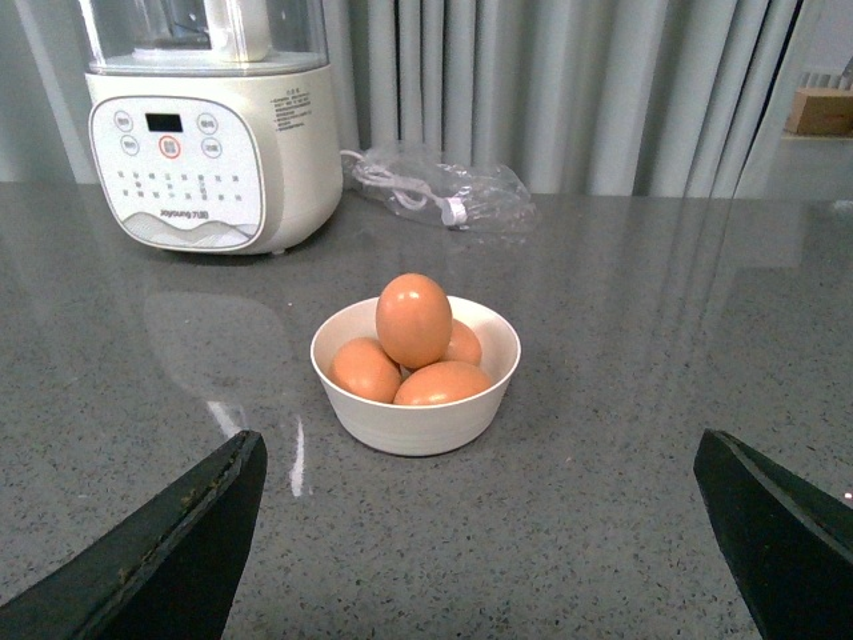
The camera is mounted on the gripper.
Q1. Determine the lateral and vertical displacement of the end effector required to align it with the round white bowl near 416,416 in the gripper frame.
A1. Left by 0.6 inches and down by 4.0 inches

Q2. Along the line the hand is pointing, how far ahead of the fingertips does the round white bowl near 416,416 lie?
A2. 5.2 inches

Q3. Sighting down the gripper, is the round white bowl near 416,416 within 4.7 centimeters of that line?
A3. No

